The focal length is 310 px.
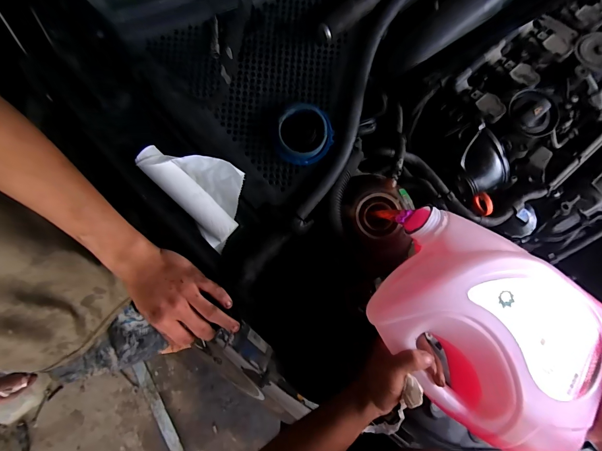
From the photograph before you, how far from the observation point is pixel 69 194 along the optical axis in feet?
1.036

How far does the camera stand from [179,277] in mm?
364

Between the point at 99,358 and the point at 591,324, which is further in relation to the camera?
the point at 99,358

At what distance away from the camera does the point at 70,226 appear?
322mm

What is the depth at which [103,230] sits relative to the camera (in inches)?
13.24

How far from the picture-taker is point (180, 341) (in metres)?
0.363

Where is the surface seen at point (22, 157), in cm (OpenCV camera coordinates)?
(-25.9, -6.3, 28.8)

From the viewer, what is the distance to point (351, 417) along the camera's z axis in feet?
1.177

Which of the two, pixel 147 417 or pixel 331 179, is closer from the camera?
pixel 331 179

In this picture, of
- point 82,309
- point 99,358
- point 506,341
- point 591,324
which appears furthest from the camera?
point 99,358

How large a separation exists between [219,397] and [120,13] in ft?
4.084

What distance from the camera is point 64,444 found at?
116.5 cm

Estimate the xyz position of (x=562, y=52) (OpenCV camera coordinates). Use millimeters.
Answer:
(458, -303, 574)

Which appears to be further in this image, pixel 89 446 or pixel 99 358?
pixel 89 446

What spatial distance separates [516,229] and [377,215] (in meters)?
0.291

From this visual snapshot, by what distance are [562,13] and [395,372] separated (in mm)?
716

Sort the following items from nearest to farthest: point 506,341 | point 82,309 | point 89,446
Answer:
point 506,341 → point 82,309 → point 89,446

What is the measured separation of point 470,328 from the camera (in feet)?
1.149

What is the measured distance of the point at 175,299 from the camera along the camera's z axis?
1.160ft

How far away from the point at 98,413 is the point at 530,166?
1605 millimetres

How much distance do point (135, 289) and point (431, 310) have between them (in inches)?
13.29

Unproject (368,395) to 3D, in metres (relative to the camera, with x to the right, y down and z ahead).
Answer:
(0.079, 0.199, 0.362)

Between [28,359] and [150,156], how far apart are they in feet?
1.378
